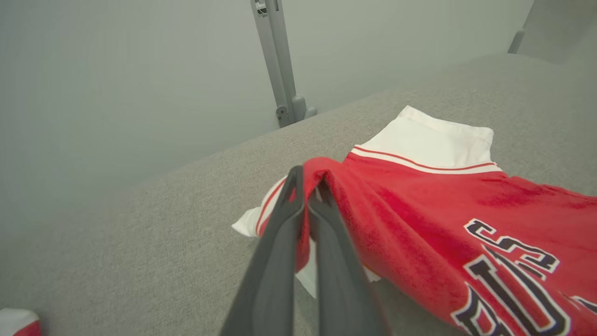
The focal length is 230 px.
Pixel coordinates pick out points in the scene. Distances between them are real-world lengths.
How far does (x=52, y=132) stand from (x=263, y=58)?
1.640 ft

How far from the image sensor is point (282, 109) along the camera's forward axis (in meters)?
0.667

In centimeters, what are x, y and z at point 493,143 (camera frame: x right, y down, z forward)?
(24.1, -2.1, 27.5)

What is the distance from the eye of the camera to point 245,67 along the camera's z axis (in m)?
0.558

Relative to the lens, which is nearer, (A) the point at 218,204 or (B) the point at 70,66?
(A) the point at 218,204

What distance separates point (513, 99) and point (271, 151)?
37.4 centimetres

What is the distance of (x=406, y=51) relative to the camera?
71.2 centimetres

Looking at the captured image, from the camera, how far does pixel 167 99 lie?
532 mm

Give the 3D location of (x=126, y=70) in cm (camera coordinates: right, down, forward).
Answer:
(-35.7, -18.9, 46.5)

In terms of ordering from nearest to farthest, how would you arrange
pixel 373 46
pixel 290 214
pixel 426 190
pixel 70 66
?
pixel 290 214 → pixel 426 190 → pixel 70 66 → pixel 373 46

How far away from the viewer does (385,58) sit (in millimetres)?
699

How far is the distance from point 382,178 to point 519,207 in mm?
129

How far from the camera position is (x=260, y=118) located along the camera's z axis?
659 mm

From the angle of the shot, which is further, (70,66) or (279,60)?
(279,60)

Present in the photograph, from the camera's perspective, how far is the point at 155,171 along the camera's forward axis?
62.9 centimetres

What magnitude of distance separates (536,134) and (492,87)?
4.93 inches

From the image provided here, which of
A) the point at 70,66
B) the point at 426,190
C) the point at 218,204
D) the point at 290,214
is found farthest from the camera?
the point at 70,66

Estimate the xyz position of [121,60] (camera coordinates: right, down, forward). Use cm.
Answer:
(-35.9, -20.3, 45.2)

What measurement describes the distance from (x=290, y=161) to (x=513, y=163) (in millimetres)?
261

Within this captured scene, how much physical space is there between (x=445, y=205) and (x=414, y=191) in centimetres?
3.0

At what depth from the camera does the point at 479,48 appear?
81.5 centimetres

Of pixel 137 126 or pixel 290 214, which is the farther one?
pixel 137 126

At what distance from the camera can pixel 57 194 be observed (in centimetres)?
56.3
